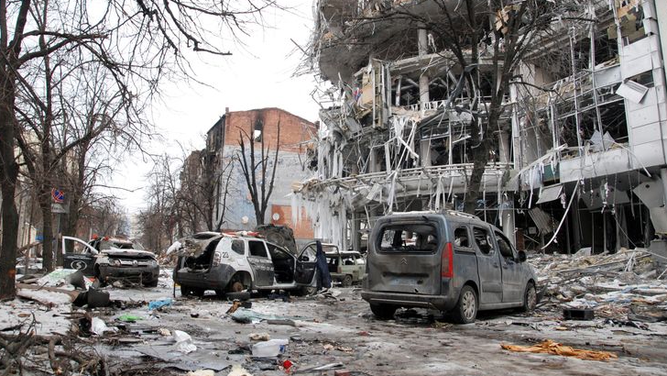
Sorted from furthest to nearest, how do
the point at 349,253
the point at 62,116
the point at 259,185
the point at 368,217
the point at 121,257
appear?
the point at 259,185
the point at 368,217
the point at 349,253
the point at 121,257
the point at 62,116

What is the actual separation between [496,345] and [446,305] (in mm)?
1654

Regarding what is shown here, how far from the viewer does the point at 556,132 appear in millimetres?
22245

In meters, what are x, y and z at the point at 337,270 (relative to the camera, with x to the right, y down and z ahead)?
(0.16, 3.27, 19.17)

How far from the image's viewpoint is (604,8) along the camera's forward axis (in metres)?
21.3

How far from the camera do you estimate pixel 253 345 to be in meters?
5.40

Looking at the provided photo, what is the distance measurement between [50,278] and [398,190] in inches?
761

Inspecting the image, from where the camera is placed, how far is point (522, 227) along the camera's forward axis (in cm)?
2684

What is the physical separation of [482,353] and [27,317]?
18.7 feet

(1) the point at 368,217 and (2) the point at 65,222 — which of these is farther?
(1) the point at 368,217

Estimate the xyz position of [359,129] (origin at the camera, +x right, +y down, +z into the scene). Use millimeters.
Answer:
(1690, -3767, 31598)

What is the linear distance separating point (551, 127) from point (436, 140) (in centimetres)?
810

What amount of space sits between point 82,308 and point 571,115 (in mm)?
20654

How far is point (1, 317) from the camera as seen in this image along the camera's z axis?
6.44m

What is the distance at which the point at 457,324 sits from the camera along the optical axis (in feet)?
26.8

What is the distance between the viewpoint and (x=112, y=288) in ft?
45.7

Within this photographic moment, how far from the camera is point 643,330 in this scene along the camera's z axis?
7.57 meters

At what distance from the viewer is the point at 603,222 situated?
23559mm

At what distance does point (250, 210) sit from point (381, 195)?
27816 millimetres

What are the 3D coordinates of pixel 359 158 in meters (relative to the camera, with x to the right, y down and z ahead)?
(1.76, -2.00, 32.82)

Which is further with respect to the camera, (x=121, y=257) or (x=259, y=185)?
(x=259, y=185)

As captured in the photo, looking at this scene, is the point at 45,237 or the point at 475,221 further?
the point at 45,237

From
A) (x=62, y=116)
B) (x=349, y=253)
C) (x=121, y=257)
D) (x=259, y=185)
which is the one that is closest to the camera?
(x=62, y=116)
